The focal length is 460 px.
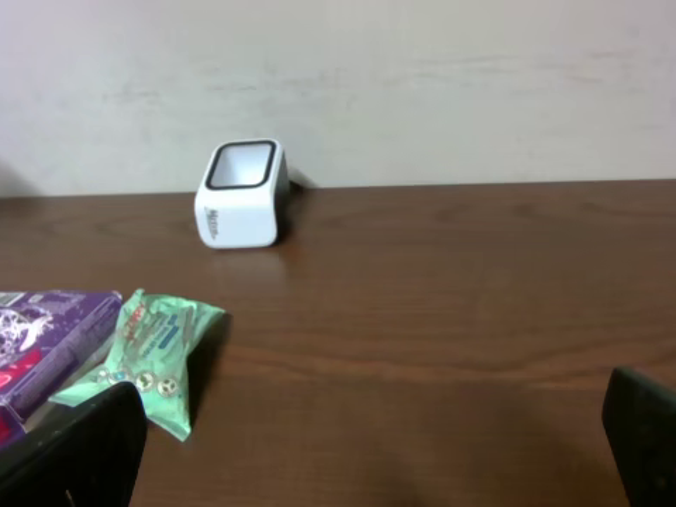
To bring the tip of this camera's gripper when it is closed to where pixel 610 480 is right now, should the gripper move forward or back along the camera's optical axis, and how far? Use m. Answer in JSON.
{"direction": "forward", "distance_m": 0.141}

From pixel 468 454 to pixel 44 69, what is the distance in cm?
68.5

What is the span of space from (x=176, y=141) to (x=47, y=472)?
2.038ft

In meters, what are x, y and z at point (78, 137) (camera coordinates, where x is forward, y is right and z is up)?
(0.662, -0.365, 0.164)

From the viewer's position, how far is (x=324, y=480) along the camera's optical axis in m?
0.261

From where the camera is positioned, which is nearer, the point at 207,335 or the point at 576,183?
the point at 207,335

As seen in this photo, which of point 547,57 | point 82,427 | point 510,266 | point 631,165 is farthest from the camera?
point 631,165

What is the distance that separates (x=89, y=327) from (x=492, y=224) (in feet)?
1.263

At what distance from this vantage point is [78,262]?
528mm

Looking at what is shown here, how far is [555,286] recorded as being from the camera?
0.381m

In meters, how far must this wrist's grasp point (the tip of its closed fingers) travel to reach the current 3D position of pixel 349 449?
0.200

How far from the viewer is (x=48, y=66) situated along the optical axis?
615mm

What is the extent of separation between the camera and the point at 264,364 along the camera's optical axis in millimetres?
350

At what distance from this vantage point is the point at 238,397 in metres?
0.324

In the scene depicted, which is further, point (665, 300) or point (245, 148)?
point (245, 148)

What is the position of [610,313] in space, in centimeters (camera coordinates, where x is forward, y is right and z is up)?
(34.5, 21.4, -4.7)

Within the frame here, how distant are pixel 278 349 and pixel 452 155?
0.349 meters

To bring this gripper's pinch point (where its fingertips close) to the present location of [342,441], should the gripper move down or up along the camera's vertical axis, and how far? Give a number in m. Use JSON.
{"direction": "down", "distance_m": 0.081}

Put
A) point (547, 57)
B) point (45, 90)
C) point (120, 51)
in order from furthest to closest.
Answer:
1. point (45, 90)
2. point (120, 51)
3. point (547, 57)

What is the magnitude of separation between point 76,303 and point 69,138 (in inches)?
16.41

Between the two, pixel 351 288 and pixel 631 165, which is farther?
pixel 631 165

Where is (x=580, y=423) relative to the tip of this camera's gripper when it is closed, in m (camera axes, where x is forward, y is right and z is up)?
(0.173, 0.142, -0.069)

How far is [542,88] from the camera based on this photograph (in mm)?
510

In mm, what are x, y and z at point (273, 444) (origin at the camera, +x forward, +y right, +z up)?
(287, -39, -119)

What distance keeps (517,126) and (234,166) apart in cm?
33.7

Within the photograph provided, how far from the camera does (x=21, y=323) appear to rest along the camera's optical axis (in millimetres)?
329

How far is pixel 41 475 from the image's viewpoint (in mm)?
69
